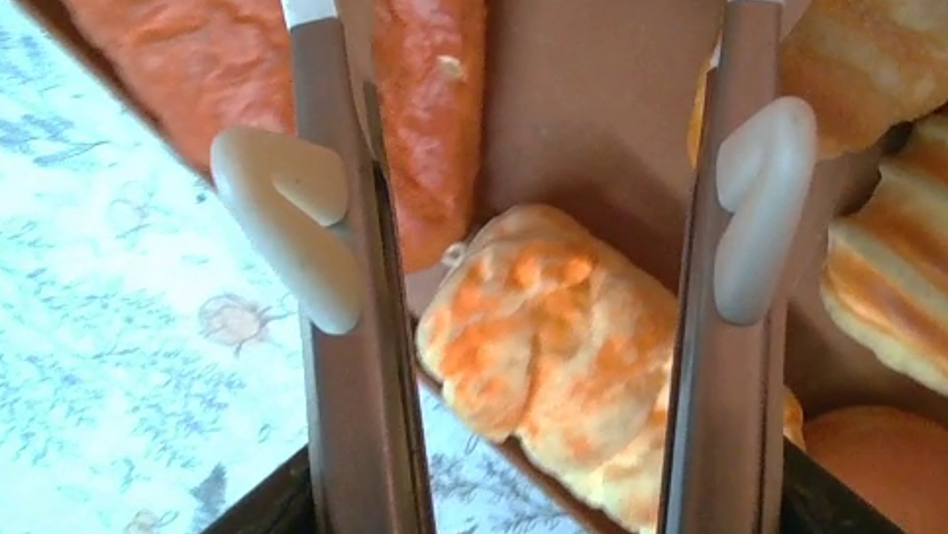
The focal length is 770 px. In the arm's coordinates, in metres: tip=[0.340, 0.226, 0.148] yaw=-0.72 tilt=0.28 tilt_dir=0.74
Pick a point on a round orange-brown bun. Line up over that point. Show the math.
Round orange-brown bun: at (892, 454)
Where the gripper would land: (526, 278)
Error right in the picture ≈ 0.102 m
Error up in the picture ≈ -0.058 m
Picture right, in the arm's axes = (cos(yaw), sin(yaw)) = (cos(-0.72), sin(-0.72)) = (0.752, -0.659)
Picture up, in the arm's axes = (-sin(yaw), cos(yaw)) = (0.659, 0.752)
Move = error right × picture right + error up × picture up = 0.102 × (0.752, -0.659) + (-0.058) × (0.659, 0.752) = (0.038, -0.111) m
Goal = tip + move = (0.340, 0.226) + (0.038, -0.111) = (0.378, 0.115) m
Length of the move = √(0.038² + (-0.111)²) = 0.117 m
Lined up before moving (within 0.02 m)? 0.117 ≥ 0.02, so no
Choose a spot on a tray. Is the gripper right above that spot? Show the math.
Tray: at (595, 150)
Where the gripper would land: (526, 278)
Error right in the picture ≈ 0.021 m
Error up in the picture ≈ 0.026 m
Picture right, in the arm's axes = (cos(yaw), sin(yaw)) = (cos(-0.72), sin(-0.72)) = (0.752, -0.659)
Picture up, in the arm's axes = (-sin(yaw), cos(yaw)) = (0.659, 0.752)
Move = error right × picture right + error up × picture up = 0.021 × (0.752, -0.659) + 0.026 × (0.659, 0.752) = (0.033, 0.006) m
Goal = tip + move = (0.340, 0.226) + (0.033, 0.006) = (0.373, 0.232) m
Length of the move = √(0.033² + 0.006²) = 0.034 m
Lined up (within 0.02 m)? 0.034 ≥ 0.02, so no
